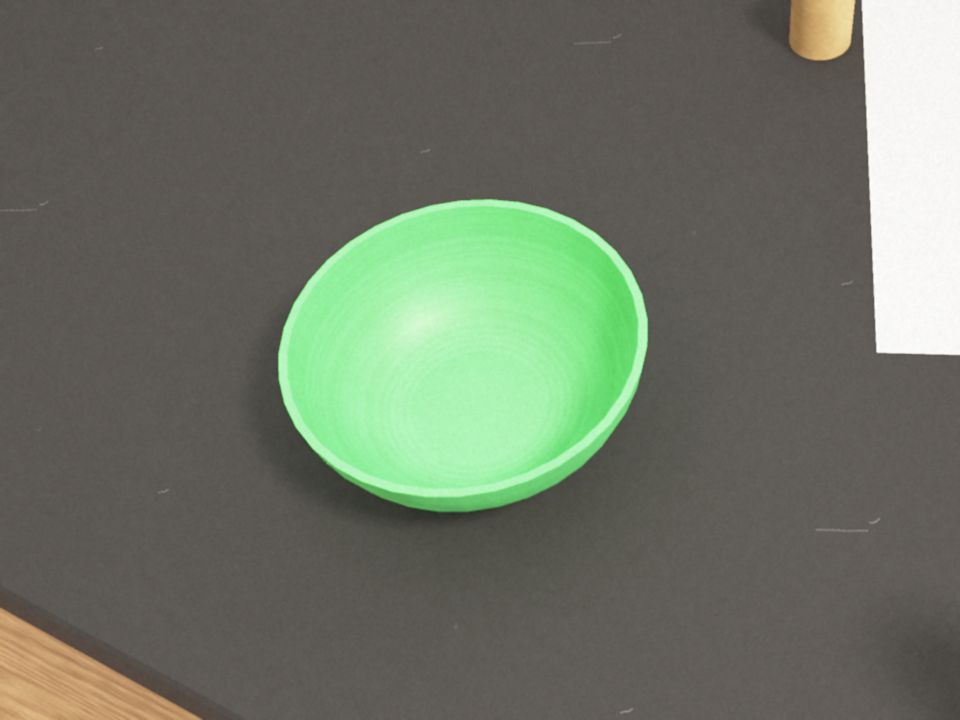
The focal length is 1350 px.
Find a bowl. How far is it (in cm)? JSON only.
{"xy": [464, 354], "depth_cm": 53.2}
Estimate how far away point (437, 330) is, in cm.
53.7
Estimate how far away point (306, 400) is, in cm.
49.2
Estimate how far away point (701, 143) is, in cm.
58.9
